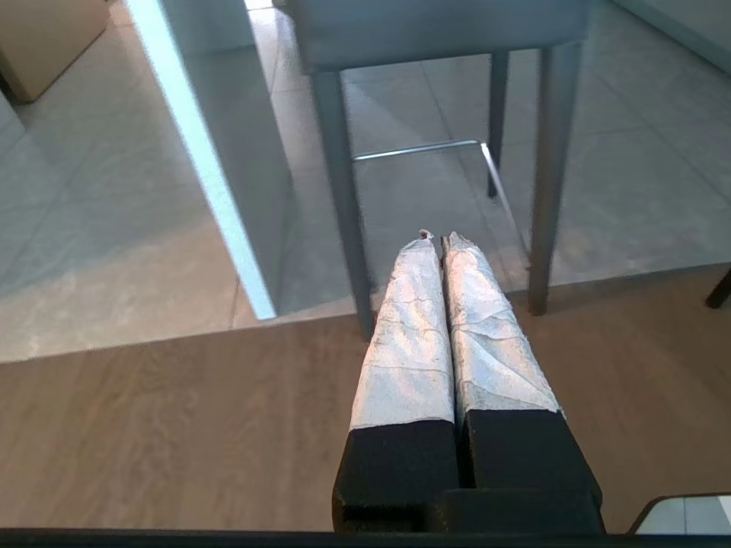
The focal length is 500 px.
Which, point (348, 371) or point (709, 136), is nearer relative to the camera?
point (348, 371)

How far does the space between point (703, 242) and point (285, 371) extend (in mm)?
998

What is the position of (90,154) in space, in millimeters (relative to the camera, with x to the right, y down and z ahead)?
(-960, -419, 1798)

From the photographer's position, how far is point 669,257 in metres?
1.093

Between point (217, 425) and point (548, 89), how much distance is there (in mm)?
808

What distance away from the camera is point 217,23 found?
0.931m

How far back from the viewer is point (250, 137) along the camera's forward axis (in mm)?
1085

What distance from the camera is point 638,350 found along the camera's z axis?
0.932m

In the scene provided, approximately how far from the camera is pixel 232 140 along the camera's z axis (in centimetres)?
94.1

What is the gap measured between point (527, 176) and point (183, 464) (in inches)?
44.05

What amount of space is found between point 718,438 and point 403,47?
0.805 m

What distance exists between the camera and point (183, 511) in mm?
827

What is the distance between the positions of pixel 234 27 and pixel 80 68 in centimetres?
186.2

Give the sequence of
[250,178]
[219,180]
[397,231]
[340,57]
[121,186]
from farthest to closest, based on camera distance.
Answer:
[121,186] > [397,231] > [250,178] > [219,180] > [340,57]

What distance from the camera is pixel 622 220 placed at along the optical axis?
1.203 m

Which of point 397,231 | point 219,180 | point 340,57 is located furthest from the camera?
point 397,231

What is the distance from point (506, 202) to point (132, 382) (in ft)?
3.084

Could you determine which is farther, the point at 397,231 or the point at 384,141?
the point at 384,141

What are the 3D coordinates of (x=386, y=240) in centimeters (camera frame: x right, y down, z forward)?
(5.7, -8.4, 125.2)

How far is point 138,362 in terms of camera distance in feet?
3.501

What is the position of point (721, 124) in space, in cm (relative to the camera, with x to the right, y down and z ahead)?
(110.8, -46.6, 146.2)

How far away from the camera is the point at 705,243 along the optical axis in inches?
43.71

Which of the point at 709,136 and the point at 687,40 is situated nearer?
the point at 709,136
